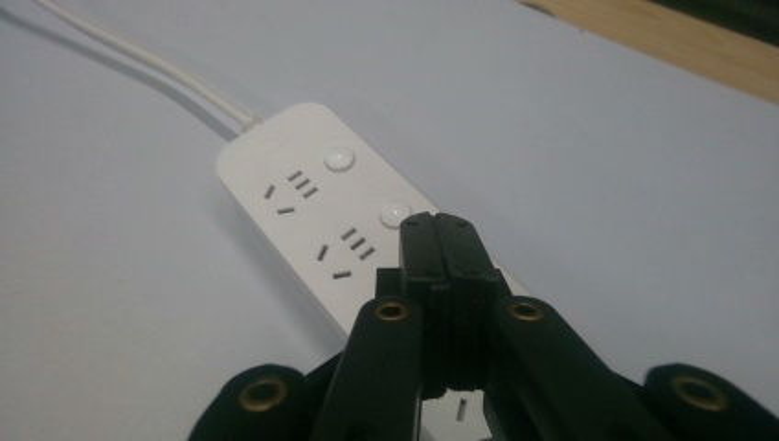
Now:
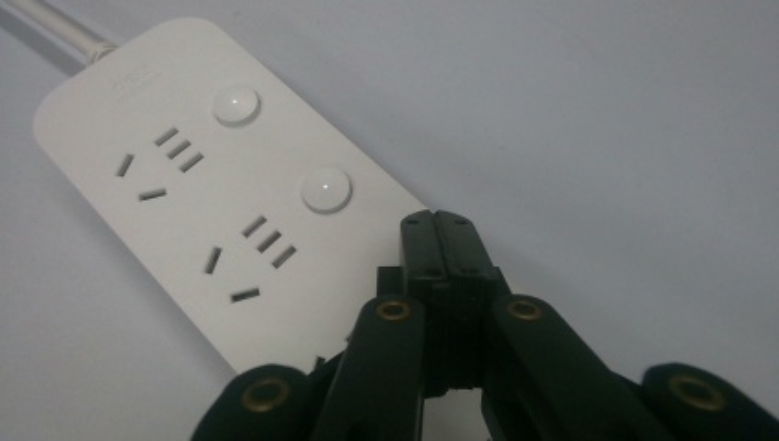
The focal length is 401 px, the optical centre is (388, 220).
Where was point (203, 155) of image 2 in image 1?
[317, 188]
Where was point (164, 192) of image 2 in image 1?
[293, 209]
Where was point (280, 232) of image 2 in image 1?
[365, 238]
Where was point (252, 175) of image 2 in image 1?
[348, 202]
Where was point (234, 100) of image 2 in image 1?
[338, 155]
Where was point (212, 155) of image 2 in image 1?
[323, 188]
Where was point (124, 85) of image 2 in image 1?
[269, 143]
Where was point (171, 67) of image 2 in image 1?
[298, 133]
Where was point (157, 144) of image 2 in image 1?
[289, 180]
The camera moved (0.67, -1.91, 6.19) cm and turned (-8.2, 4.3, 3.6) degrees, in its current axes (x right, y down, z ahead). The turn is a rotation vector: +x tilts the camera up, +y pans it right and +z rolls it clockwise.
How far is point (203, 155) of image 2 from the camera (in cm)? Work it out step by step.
Match in image 1: (317, 188)
Lens distortion: small
Corrected for the turn = (317, 188) rotated by (8.2, -4.3, -3.6) degrees = (280, 134)
Disparity in x = 280 - 203 = 77 px
Pixels from centre = 280 - 388 = -108 px
Depth = (focal length * move right - pixels from centre * move ahead) / disparity = (401 * 0.67 - (-108) * 6.19) / 77 = (268.67 - (-668.52)) / 77 = 937.19 / 77 = 12.2 cm
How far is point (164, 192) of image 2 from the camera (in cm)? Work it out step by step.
Match in image 1: (293, 209)
Lens distortion: small
Corrected for the turn = (293, 209) rotated by (8.2, -4.3, -3.6) degrees = (257, 157)
Disparity in x = 257 - 164 = 93 px
Pixels from centre = 257 - 388 = -131 px
Depth = (focal length * move right - pixels from centre * move ahead) / disparity = (401 * 0.67 - (-131) * 6.19) / 93 = (268.67 - (-810.89)) / 93 = 1079.56 / 93 = 11.6 cm
